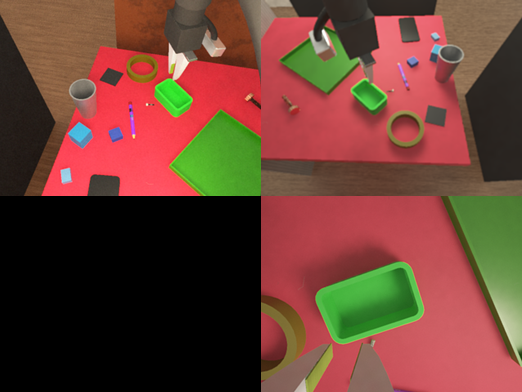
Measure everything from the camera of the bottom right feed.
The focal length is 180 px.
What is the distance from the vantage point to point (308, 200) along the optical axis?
0.629 ft

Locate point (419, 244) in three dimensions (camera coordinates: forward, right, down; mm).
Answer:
(204, 32, -56)

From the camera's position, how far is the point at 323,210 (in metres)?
0.19

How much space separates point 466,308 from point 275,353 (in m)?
0.25

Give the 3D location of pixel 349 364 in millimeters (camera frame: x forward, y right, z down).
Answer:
(232, -55, 91)

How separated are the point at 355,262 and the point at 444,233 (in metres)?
0.11

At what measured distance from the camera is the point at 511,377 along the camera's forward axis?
0.24 m

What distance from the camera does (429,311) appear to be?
0.22 meters

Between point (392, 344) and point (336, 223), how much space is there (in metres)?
0.16

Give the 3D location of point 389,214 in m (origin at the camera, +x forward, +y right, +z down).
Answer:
(0.197, -0.003, -0.087)

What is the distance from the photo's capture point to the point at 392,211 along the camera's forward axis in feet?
0.64

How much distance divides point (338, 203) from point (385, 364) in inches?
7.85

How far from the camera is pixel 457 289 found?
0.707 ft

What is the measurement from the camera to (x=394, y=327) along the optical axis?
18.5 centimetres

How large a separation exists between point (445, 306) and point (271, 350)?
22.7cm

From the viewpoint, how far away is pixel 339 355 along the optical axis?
22.9 cm

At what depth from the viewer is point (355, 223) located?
0.649 ft

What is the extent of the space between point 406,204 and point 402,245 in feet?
0.14
